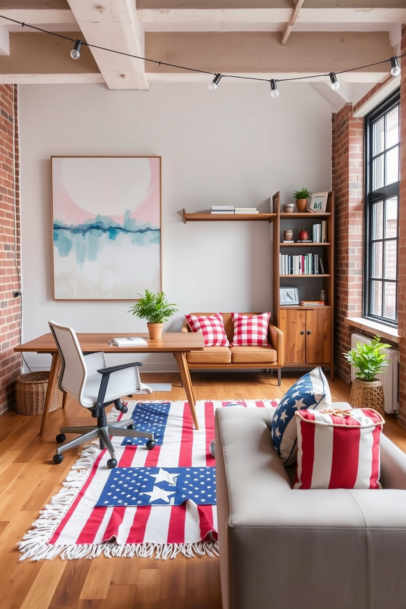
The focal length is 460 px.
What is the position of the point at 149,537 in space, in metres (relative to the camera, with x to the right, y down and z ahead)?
(-0.25, 1.10, 2.16)

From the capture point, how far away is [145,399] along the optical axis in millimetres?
4363

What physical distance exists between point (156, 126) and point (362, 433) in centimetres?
464

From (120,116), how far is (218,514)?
4623 millimetres

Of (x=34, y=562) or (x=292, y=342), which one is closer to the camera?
(x=34, y=562)

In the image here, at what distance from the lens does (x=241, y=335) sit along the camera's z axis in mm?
5027

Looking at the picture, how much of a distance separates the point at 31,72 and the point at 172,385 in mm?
3258

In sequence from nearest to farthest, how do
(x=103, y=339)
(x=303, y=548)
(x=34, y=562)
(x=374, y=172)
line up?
1. (x=303, y=548)
2. (x=34, y=562)
3. (x=103, y=339)
4. (x=374, y=172)

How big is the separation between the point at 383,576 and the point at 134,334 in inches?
124

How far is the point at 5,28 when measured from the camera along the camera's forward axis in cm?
393

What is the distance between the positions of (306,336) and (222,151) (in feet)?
7.67

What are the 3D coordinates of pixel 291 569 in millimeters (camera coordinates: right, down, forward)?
(234, 703, 1213)

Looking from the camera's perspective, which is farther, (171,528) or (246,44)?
(246,44)

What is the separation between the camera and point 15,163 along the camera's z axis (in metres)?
5.14

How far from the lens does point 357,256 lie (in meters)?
4.83

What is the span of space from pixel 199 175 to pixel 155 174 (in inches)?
19.8

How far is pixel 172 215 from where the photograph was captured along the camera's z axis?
5.32 m

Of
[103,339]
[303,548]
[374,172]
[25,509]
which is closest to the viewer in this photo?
[303,548]

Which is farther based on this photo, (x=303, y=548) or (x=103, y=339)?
(x=103, y=339)

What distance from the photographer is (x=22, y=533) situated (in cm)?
224

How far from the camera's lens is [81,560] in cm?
201

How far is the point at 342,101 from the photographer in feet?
16.2

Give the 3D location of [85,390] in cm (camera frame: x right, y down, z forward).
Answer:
(-79, 58, 308)
